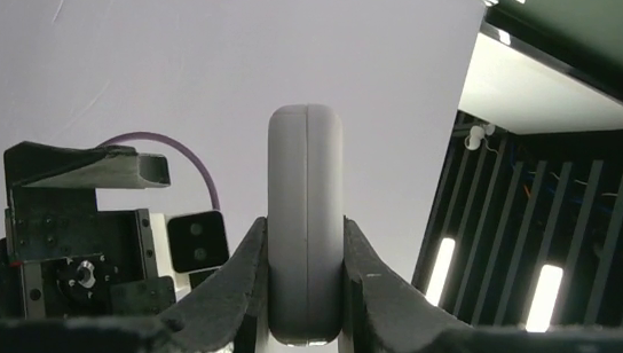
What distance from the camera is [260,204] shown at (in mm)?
905

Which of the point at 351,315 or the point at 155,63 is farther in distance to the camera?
the point at 155,63

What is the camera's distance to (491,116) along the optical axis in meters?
2.283

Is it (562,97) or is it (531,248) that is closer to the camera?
(562,97)

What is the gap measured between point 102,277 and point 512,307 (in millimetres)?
2363

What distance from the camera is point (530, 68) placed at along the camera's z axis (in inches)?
61.80

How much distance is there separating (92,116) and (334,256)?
79.7cm

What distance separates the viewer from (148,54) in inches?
32.64

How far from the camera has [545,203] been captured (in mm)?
2267

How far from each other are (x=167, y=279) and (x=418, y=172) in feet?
2.492

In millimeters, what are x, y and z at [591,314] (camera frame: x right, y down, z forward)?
(1052, 518, 1848)

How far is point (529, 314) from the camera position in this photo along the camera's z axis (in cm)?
210.0

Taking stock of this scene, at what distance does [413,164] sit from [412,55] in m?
0.221

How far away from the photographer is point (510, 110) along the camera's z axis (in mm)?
2078

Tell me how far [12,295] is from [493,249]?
2446 mm

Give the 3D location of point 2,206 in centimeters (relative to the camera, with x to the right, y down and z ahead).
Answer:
(-48.1, 4.7, 76.7)

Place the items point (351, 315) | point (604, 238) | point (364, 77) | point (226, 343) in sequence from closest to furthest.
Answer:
point (226, 343), point (351, 315), point (364, 77), point (604, 238)

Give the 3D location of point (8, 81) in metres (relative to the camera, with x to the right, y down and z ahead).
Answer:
(-0.472, -0.148, 0.761)

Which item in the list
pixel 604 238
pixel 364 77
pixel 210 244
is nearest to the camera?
pixel 210 244

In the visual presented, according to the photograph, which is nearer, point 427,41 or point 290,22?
point 290,22

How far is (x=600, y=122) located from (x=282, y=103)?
1499mm

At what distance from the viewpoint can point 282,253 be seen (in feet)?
0.334

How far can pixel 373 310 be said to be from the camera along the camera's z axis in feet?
0.287
